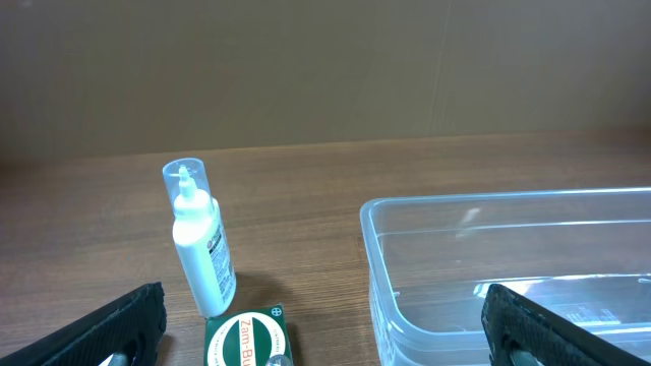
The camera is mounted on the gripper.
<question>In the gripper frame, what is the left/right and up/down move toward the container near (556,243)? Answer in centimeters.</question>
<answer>21.4 centimeters right and 11.1 centimeters down</answer>
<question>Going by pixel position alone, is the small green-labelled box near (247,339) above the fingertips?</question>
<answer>no</answer>
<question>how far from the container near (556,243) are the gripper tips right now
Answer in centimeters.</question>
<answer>30.0 centimeters</answer>
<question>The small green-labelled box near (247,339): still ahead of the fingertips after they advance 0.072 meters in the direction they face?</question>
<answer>yes</answer>
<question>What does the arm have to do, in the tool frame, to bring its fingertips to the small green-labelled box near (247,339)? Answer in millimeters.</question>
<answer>58 millimeters left, 137 millimeters down and 96 millimeters forward</answer>
